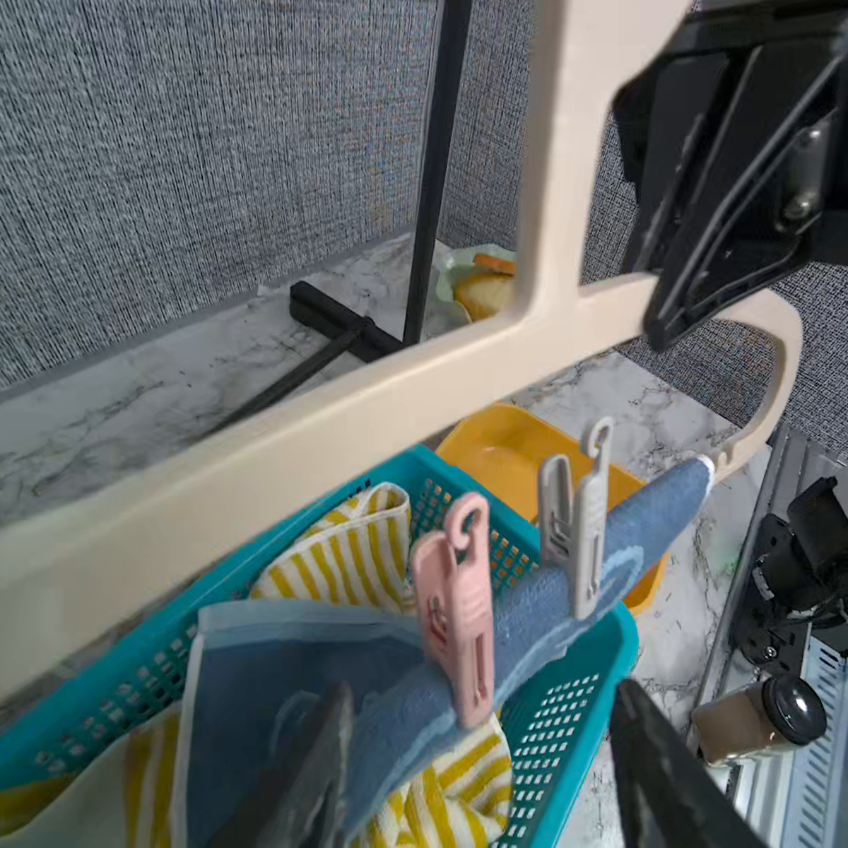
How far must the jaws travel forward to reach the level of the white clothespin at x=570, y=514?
The white clothespin at x=570, y=514 lies ahead of the gripper tips, along the gripper axis, by 7.1 centimetres.

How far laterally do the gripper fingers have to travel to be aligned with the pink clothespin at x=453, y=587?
Lining my fingers up with the pink clothespin at x=453, y=587 takes a sideways move of 0.6 centimetres left.

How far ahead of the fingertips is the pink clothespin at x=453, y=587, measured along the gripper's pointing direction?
Ignoring sideways offset, the pink clothespin at x=453, y=587 is ahead of the fingertips along the tool axis by 2.9 centimetres.

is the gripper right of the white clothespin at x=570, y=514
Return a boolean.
False

